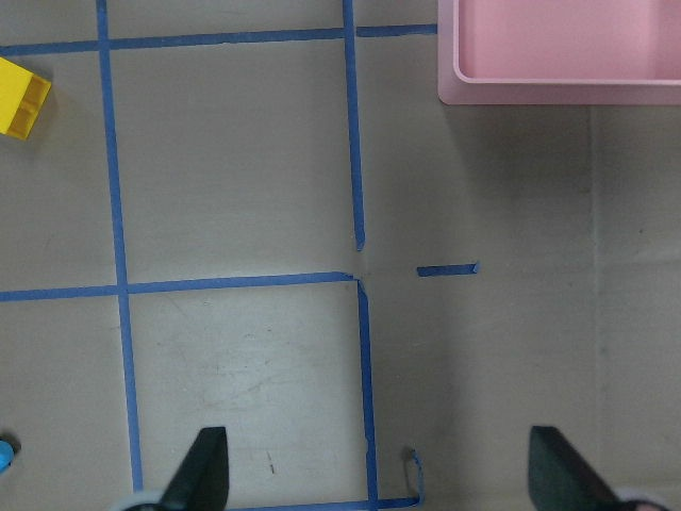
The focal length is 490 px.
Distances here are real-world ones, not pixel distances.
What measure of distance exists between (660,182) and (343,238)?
327 millimetres

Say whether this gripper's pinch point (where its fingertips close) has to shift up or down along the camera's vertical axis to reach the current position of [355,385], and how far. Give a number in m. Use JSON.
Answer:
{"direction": "down", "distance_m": 0.074}

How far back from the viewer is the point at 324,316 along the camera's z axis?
1.644 ft

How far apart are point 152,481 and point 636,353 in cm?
51.6

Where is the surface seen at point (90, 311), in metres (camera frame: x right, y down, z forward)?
(-0.254, 0.054, 0.496)

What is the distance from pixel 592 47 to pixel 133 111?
459 mm

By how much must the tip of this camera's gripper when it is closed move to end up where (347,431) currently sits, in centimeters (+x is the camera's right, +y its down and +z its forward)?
(-0.8, 12.2, 34.7)

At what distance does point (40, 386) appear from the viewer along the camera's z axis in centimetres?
49.9

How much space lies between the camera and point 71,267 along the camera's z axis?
19.44 inches

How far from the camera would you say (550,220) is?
0.50 metres

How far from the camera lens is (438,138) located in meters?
0.49

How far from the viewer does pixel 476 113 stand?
49.3cm

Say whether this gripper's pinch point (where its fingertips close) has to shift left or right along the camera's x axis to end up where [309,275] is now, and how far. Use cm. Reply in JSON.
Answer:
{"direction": "left", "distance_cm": 4.7}

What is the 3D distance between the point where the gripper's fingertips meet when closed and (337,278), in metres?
0.34

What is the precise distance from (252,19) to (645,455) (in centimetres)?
59.9

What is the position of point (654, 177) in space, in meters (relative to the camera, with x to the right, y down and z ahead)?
(0.316, -0.081, 0.499)

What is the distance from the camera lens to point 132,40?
0.48 metres

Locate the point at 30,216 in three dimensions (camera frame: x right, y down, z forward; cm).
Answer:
(-31.2, -4.1, 49.1)

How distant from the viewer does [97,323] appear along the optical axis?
0.50 metres

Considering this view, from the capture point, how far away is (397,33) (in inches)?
19.14

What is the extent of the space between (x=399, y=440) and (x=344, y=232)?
0.726 ft

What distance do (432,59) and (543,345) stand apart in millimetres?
310
